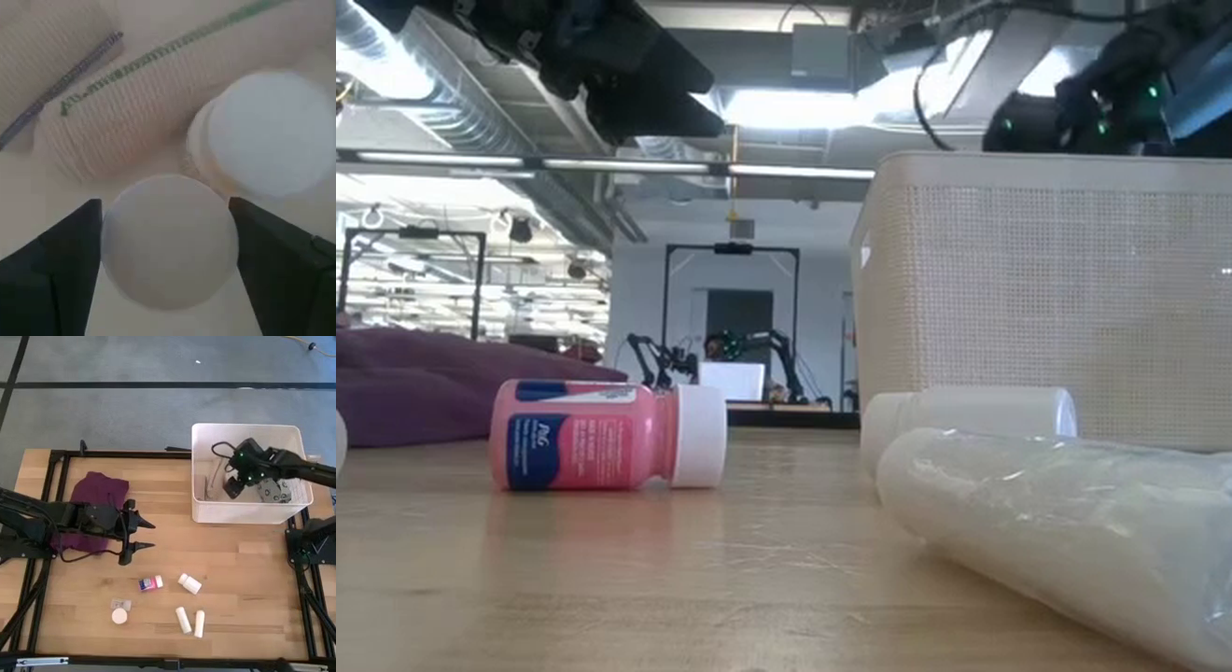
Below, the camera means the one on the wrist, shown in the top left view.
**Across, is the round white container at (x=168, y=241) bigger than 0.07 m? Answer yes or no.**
No.

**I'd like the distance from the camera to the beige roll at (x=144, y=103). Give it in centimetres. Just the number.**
15.4

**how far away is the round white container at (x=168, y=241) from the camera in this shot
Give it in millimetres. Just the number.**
89

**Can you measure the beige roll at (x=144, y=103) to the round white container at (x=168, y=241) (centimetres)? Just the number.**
8.5

